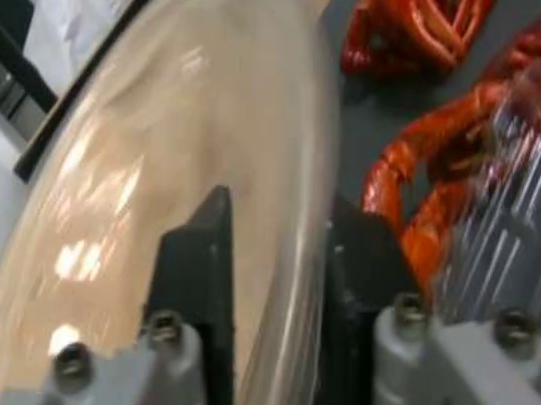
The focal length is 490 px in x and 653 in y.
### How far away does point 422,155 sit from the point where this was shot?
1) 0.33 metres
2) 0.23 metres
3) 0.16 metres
3) 0.16 metres

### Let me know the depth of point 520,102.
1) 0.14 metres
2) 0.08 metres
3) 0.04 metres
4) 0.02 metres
1) 0.14 metres

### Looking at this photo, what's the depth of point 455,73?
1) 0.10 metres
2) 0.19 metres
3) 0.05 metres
2) 0.19 metres

